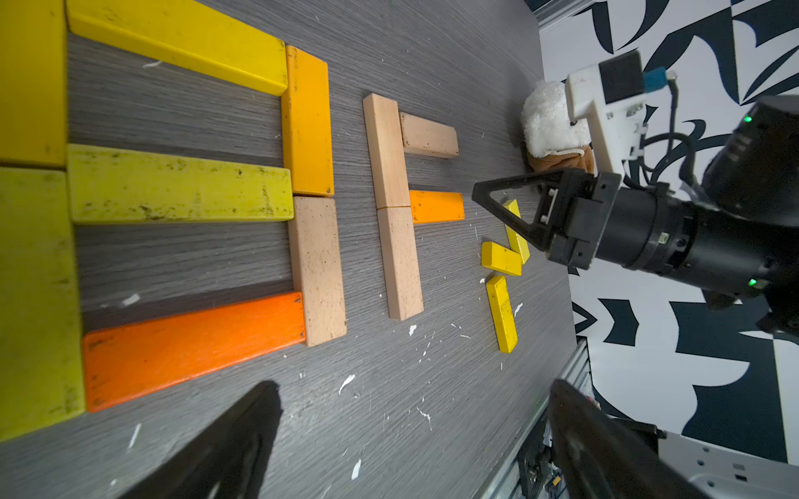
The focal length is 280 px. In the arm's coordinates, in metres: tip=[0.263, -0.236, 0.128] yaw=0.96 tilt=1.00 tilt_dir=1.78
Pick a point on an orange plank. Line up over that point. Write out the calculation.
Orange plank: pixel (142, 357)
Going straight down, the gripper lands at: (272, 354)
Gap right in the picture: about -0.060 m
Gap up in the picture: about 0.008 m
Picture right, in the arm's axes = (cos(yaw), sin(yaw)) = (cos(0.96), sin(0.96)) = (0.574, 0.819)
Picture up, in the arm's axes = (-sin(yaw), cos(yaw)) = (-0.819, 0.574)
Move = gap right * picture right + gap up * picture up = -0.060 * (0.574, 0.819) + 0.008 * (-0.819, 0.574) = (-0.041, -0.045) m
New position = tip + move = (0.263, -0.236) + (-0.041, -0.045) = (0.222, -0.281) m
Length of the move = sqrt((-0.041)^2 + (-0.045)^2) = 0.061 m
Lined up to begin with (within 0.02 m)? 0.061 >= 0.02, so no
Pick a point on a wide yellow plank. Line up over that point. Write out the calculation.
Wide yellow plank: pixel (126, 186)
Going straight down, the gripper lands at: (272, 354)
Gap right in the picture: about -0.075 m
Gap up in the picture: about 0.077 m
Picture right, in the arm's axes = (cos(yaw), sin(yaw)) = (cos(0.96), sin(0.96)) = (0.574, 0.819)
Picture up, in the arm's axes = (-sin(yaw), cos(yaw)) = (-0.819, 0.574)
Move = gap right * picture right + gap up * picture up = -0.075 * (0.574, 0.819) + 0.077 * (-0.819, 0.574) = (-0.106, -0.017) m
New position = tip + move = (0.263, -0.236) + (-0.106, -0.017) = (0.157, -0.253) m
Length of the move = sqrt((-0.106)^2 + (-0.017)^2) = 0.107 m
Lined up to begin with (within 0.02 m)? 0.107 >= 0.02, so no
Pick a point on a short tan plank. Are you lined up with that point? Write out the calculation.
Short tan plank: pixel (314, 226)
Going straight down, the gripper lands at: (272, 354)
Gap right in the picture: about 0.014 m
Gap up in the picture: about 0.076 m
Picture right, in the arm's axes = (cos(yaw), sin(yaw)) = (cos(0.96), sin(0.96)) = (0.574, 0.819)
Picture up, in the arm's axes = (-sin(yaw), cos(yaw)) = (-0.819, 0.574)
Move = gap right * picture right + gap up * picture up = 0.014 * (0.574, 0.819) + 0.076 * (-0.819, 0.574) = (-0.054, 0.055) m
New position = tip + move = (0.263, -0.236) + (-0.054, 0.055) = (0.209, -0.181) m
Length of the move = sqrt((-0.054)^2 + 0.055^2) = 0.077 m
Lined up (within 0.02 m)? 0.077 >= 0.02, so no
